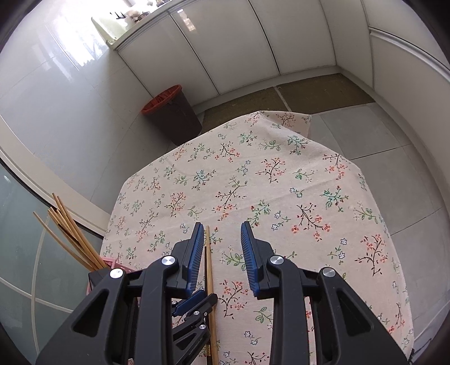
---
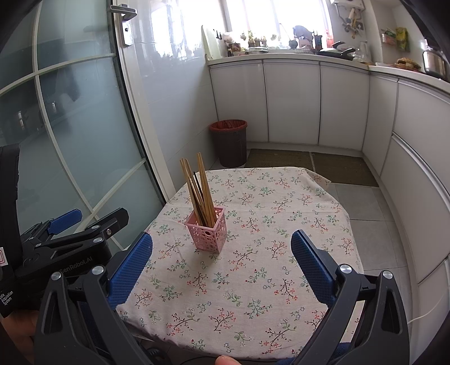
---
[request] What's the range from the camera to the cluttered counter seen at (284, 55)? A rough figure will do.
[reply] 85 centimeters
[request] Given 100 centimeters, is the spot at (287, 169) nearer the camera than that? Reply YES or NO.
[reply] YES
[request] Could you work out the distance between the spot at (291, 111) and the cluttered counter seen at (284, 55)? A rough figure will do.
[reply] 42 centimeters
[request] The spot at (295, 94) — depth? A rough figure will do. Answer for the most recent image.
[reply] 101 centimeters
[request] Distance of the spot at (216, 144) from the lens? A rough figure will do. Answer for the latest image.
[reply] 120 centimeters
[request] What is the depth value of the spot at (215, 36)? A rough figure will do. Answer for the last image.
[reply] 108 centimeters
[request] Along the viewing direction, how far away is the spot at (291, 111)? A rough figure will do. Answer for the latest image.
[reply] 110 centimeters
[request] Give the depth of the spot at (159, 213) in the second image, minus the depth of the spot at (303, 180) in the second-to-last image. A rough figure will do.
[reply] 38 centimeters
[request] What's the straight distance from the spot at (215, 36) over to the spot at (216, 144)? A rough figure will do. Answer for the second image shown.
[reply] 100 centimeters
